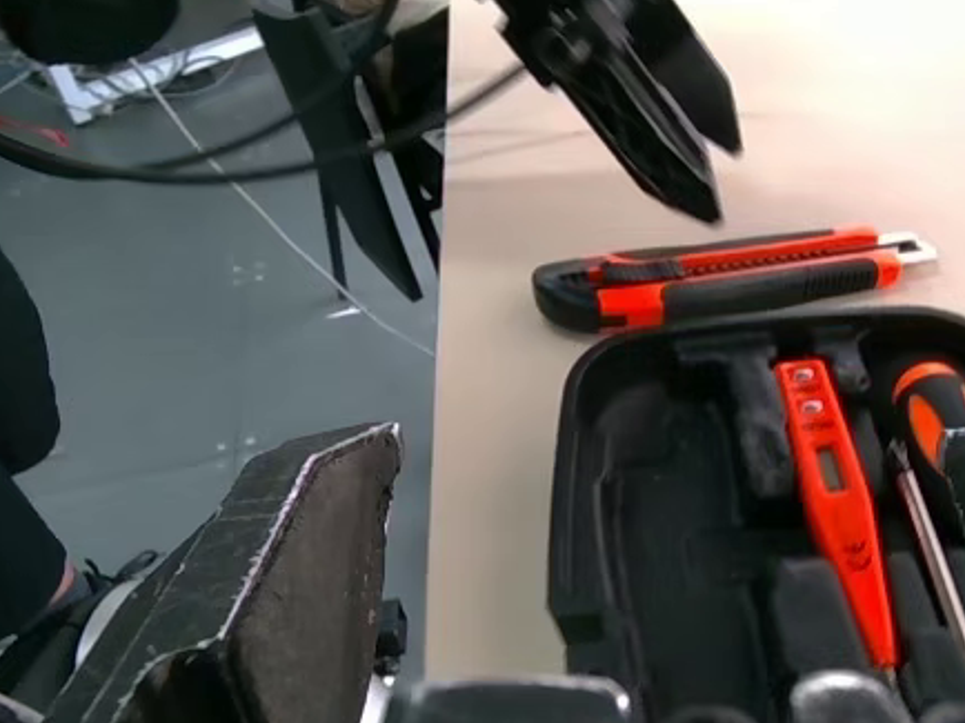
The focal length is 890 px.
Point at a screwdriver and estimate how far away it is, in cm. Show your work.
Position in the image: (834, 492)
Edge pixels: (809, 529), (875, 509)
Size in pixels = sqrt((875 - 809)^2 + (529 - 509)^2) = 69 px
True size ≈ 1.9 cm
Distance = focal length * true size / size in pixels = 890 * 1.9 / 69 = 24.5 cm
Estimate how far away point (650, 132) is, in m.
0.302
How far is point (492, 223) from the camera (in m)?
0.385
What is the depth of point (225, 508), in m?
0.071
